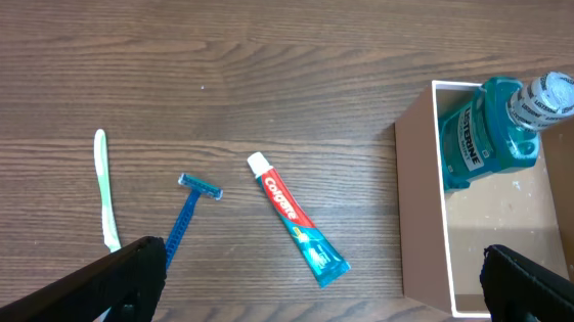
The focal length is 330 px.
In the camera image, which way does the gripper travel when it goes straight from the bottle at pixel (490, 131) over to the red-and-teal toothpaste tube: left or right?
=> Left.
Using column numbers that increase to the right, is the column of the red-and-teal toothpaste tube the bigger number compared with the bottle at pixel (490, 131)?
=> No.
When a scanner sweeps this picture from top to bottom, does it reach the bottle at pixel (490, 131) earlier than the red-and-teal toothpaste tube?
=> Yes.
